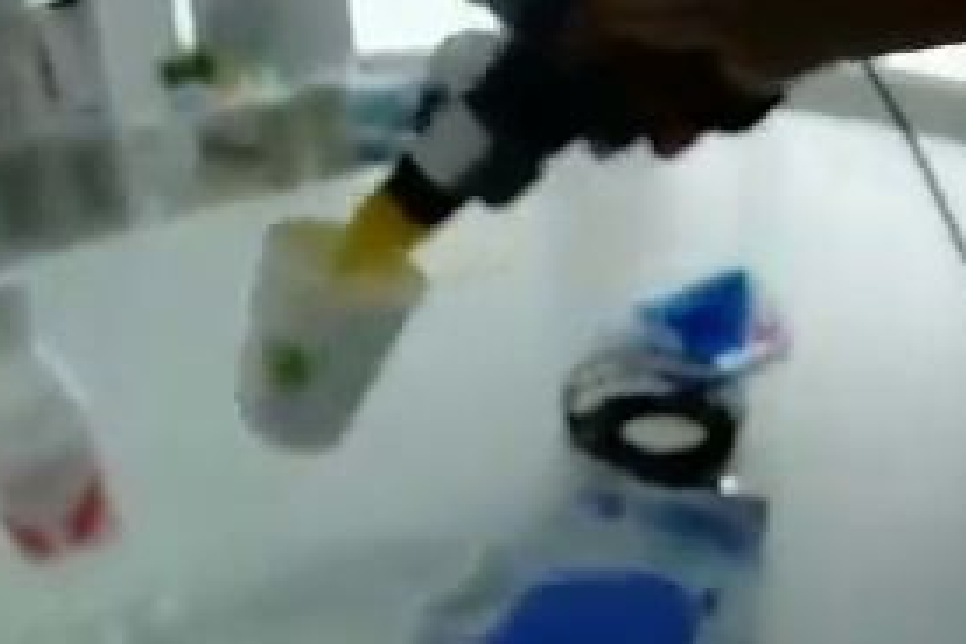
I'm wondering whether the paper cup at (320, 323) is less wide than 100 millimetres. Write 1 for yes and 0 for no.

1

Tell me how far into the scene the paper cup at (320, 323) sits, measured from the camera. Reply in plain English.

The range from the camera to the paper cup at (320, 323) is 0.288 metres.

